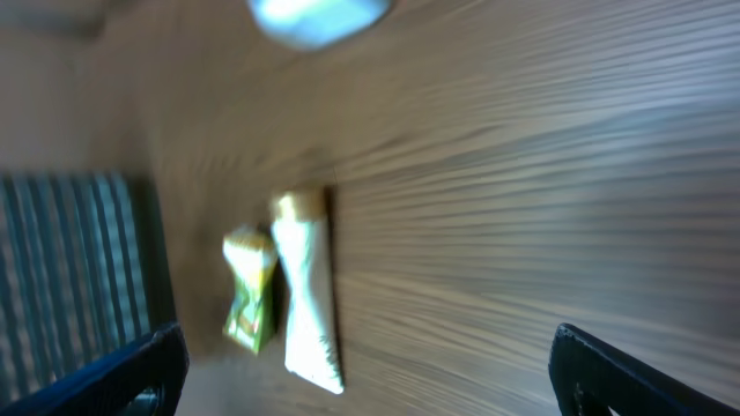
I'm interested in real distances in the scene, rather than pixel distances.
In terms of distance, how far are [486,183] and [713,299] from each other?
13.6 centimetres

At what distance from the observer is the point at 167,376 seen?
0.086 m

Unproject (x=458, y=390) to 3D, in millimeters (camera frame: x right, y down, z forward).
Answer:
(74, 148, 301)

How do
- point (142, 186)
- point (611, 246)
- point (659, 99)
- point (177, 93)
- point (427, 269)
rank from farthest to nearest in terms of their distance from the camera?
point (142, 186) → point (177, 93) → point (427, 269) → point (611, 246) → point (659, 99)

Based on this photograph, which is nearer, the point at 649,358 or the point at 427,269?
the point at 649,358

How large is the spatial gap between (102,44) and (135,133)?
0.202 m

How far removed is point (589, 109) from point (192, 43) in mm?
475

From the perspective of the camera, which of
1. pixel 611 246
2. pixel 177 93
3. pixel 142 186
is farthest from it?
pixel 142 186

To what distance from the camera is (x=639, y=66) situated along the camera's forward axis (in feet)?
0.660

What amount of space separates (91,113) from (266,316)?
0.673 meters

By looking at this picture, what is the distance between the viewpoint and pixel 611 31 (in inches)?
8.14

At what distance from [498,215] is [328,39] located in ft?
0.683

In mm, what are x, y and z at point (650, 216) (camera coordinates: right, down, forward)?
(158, 6, 207)

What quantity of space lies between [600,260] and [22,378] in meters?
0.652

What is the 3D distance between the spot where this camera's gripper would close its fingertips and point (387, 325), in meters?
0.256

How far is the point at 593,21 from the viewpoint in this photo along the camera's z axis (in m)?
0.211

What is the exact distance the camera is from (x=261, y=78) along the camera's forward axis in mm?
407

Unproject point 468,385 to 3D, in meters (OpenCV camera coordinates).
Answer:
(0.081, 0.141, 0.294)

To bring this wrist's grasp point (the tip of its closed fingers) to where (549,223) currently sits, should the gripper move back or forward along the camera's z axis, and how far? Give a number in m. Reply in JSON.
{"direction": "forward", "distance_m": 0.146}

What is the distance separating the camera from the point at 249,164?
44.2cm

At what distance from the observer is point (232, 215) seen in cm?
47.9

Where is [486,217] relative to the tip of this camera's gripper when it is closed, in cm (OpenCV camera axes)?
(8.5, -2.7, 17.2)

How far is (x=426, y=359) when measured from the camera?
0.317m

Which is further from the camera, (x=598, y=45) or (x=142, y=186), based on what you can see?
(x=142, y=186)

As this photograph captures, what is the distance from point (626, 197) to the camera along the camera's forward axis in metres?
0.213

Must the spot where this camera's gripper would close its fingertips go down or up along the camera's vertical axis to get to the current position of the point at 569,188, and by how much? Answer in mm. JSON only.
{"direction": "up", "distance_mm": 46}
